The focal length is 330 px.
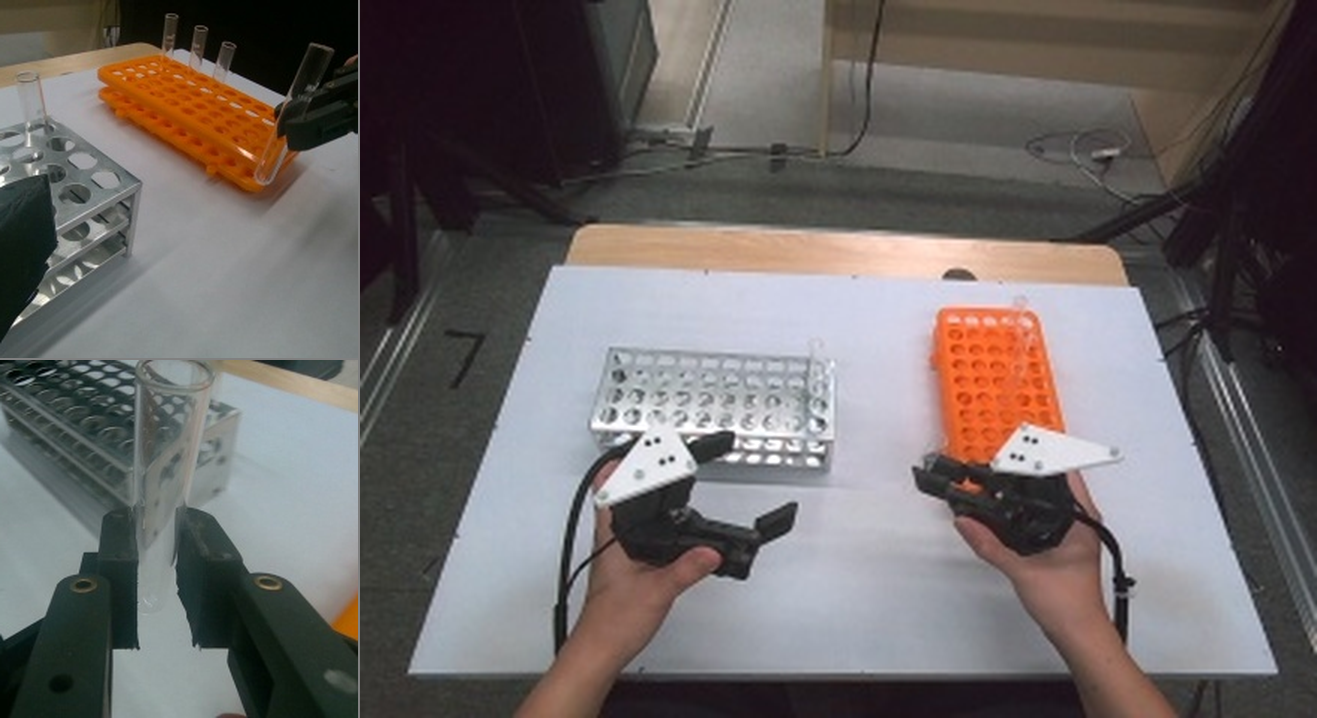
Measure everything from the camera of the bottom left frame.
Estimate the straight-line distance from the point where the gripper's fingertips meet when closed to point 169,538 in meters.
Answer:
0.025

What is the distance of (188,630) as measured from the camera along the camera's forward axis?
0.204 m

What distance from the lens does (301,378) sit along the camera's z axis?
489 mm

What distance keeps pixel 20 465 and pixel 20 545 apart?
0.375 feet

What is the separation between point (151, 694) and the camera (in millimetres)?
178

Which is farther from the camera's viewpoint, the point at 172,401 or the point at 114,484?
the point at 114,484

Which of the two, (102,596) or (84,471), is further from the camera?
(84,471)

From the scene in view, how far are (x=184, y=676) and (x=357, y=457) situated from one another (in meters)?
0.263

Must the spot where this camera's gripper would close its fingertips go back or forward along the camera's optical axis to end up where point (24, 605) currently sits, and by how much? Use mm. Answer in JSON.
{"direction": "forward", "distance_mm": 99}

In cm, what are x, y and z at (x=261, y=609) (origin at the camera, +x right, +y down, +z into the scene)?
(1.6, 1.4, 6.7)

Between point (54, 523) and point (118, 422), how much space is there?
10.0 centimetres

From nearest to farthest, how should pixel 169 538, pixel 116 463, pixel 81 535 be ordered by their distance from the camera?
pixel 169 538, pixel 116 463, pixel 81 535

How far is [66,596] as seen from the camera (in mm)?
66

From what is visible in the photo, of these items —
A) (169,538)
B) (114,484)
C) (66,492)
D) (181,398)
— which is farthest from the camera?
(66,492)

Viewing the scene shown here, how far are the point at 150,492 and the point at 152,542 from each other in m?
0.017

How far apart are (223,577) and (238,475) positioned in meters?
0.242

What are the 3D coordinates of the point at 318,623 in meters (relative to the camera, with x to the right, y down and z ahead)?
(0.025, 0.016, 0.064)

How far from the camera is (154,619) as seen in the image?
0.686ft

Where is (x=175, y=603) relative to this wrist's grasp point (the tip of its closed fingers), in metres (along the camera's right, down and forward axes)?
(0.004, 0.037, 0.104)

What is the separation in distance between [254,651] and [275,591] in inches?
0.53

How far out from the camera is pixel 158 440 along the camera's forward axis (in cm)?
7.0

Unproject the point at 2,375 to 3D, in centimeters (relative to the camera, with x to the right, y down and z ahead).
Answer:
(-17.2, -16.0, 29.3)

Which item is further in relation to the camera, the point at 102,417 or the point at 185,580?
the point at 102,417

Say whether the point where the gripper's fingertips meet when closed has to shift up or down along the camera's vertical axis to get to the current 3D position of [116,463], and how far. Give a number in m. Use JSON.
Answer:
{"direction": "up", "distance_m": 0.054}

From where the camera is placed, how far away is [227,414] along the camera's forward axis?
236mm

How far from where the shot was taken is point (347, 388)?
466mm

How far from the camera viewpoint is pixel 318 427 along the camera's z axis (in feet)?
1.185
